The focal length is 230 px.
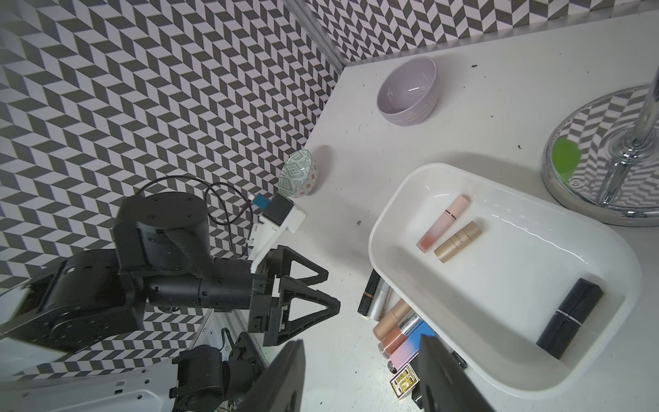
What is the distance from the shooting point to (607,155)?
0.797 ft

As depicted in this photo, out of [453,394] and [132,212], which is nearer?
[453,394]

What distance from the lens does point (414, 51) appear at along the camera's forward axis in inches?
20.94

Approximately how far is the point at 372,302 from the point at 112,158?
1.865ft

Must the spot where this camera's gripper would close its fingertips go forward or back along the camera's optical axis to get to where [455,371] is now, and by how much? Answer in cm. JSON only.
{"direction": "back", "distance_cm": 2.4}

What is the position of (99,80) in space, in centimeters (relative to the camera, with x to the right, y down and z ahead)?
(-45.1, -23.0, 41.8)

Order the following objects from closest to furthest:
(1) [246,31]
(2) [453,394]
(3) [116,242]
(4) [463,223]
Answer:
(2) [453,394] < (3) [116,242] < (4) [463,223] < (1) [246,31]

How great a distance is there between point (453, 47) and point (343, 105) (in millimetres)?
267

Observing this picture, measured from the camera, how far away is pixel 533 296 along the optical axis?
0.831ft

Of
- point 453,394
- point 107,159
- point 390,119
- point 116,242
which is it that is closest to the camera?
point 453,394

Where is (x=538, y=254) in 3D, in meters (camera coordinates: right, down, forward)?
(0.219, 0.041, 0.263)

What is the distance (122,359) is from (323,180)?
0.645m

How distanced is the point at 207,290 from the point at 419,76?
47.2 centimetres

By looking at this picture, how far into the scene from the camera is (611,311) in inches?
7.32

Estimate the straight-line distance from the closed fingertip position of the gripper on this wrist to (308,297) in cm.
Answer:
18.5

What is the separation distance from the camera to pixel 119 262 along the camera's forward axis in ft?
0.762

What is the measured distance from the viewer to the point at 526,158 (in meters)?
0.306

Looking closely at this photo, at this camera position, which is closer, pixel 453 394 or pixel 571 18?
pixel 453 394

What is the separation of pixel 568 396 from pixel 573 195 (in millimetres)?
187

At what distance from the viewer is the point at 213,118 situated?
0.549 m

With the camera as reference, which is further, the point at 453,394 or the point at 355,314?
the point at 355,314

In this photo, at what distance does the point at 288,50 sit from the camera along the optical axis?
2.011ft

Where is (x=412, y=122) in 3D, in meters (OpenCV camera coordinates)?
(0.120, -0.159, 0.419)

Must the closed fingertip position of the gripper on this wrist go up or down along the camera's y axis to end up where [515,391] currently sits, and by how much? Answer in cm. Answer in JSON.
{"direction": "down", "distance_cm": 8.6}

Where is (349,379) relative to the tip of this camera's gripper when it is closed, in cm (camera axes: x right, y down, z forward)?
(-0.1, 18.0, 25.2)

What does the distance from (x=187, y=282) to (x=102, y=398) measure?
0.223m

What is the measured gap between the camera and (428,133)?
0.413 metres
